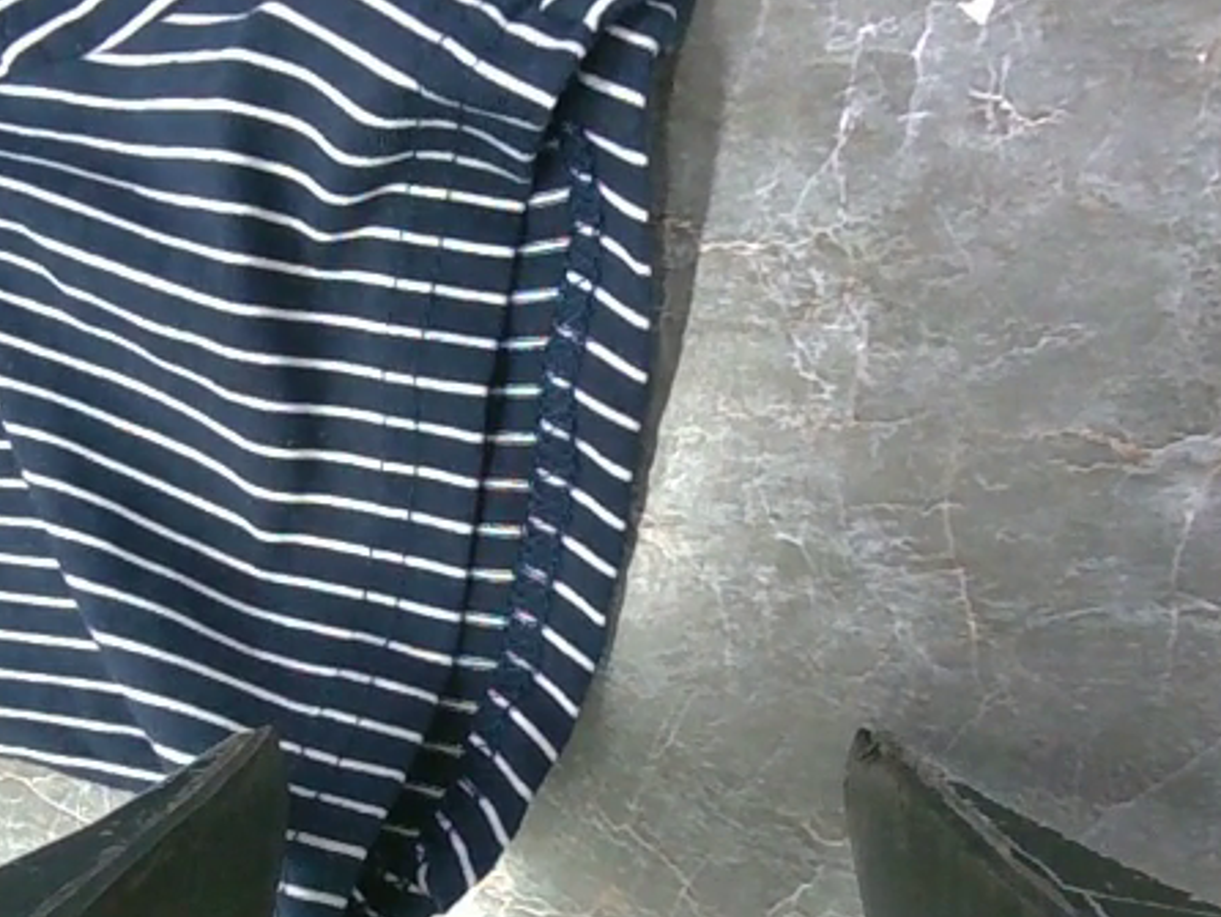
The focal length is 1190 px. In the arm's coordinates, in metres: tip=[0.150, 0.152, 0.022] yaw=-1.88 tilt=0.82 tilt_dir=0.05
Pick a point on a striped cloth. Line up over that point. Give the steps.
Striped cloth: pixel (72, 291)
Where the gripper would land: (610, 726)
Error right in the image ≈ -0.080 m
Error up in the image ≈ 0.063 m
Image right, in the arm's axes = (cos(yaw), sin(yaw)) = (cos(-1.88), sin(-1.88)) = (-0.304, -0.953)
Image up, in the arm's axes = (-sin(yaw), cos(yaw)) = (0.953, -0.304)
Move = error right × image right + error up × image up = -0.080 × (-0.304, -0.953) + 0.063 × (0.953, -0.304) = (0.084, 0.057) m
New position = tip + move = (0.150, 0.152) + (0.084, 0.057) = (0.234, 0.209) m
Distance to move = √(0.084² + 0.057²) = 0.102 m
Already lined up (within 0.02 m)? 0.102 ≥ 0.02, so no
